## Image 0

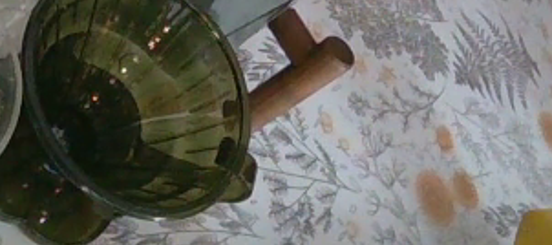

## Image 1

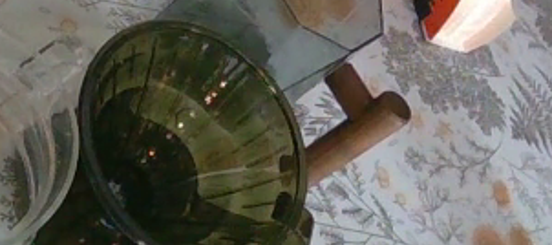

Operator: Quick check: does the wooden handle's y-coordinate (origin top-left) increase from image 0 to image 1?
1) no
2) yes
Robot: 2)
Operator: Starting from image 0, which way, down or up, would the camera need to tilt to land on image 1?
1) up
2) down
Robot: 1)
